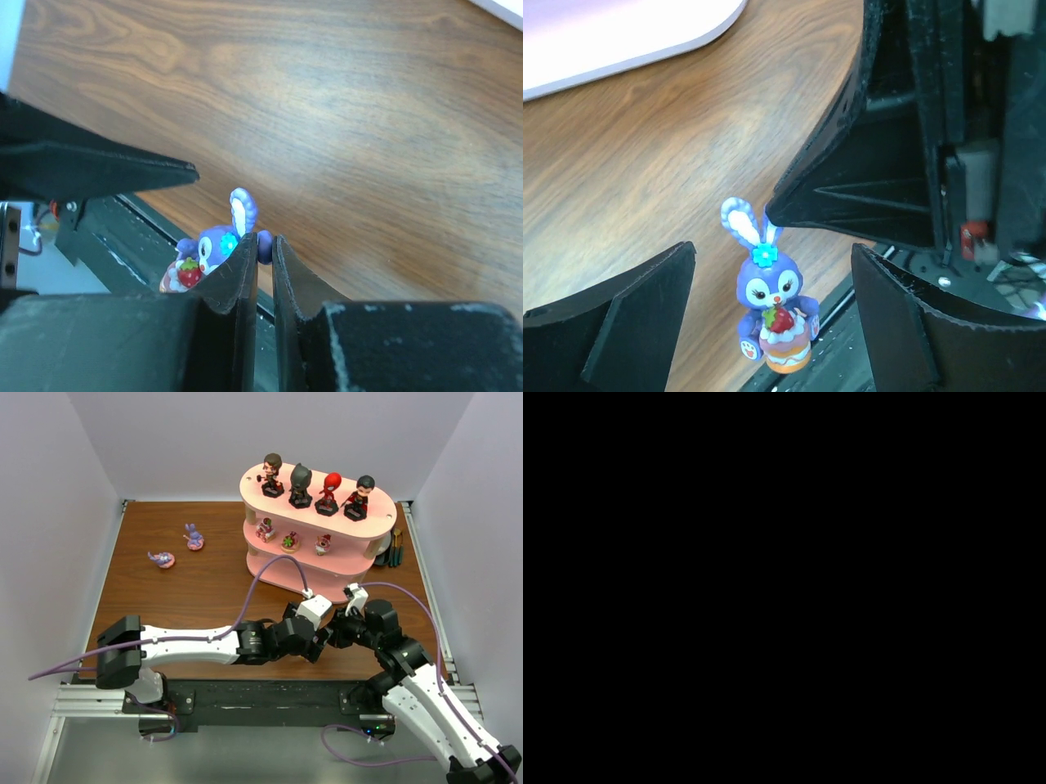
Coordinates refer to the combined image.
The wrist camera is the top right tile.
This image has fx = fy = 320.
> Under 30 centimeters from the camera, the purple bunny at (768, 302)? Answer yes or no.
yes
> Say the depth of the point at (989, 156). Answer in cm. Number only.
8.1
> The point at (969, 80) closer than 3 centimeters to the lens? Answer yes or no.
no
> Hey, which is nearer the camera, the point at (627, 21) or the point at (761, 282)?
point at (761, 282)
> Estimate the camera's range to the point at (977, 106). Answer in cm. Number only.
7.8
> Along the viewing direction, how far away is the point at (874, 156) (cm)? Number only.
11.2
